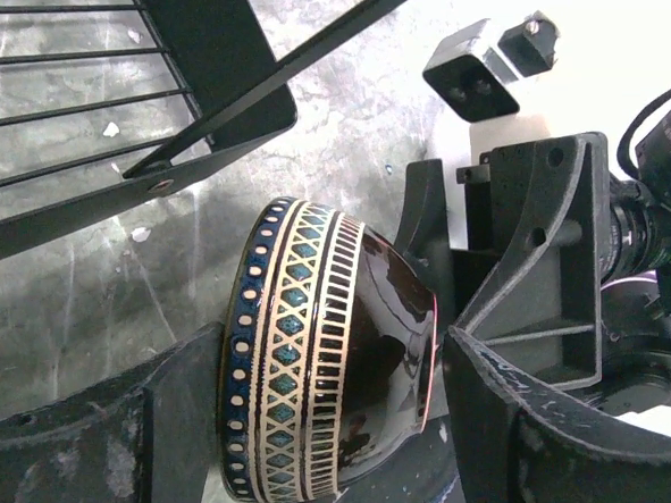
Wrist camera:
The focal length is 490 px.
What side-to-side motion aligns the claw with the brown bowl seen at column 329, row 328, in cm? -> 0.1cm to the left
